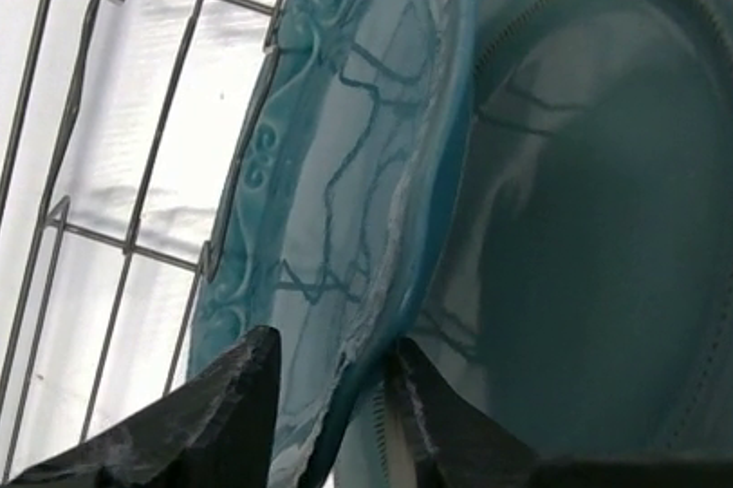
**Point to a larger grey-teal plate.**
(645, 190)

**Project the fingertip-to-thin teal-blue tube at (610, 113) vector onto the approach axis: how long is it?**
I can't tell, because I don't see any thin teal-blue tube.

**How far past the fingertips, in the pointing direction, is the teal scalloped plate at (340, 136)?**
Approx. 97 mm.

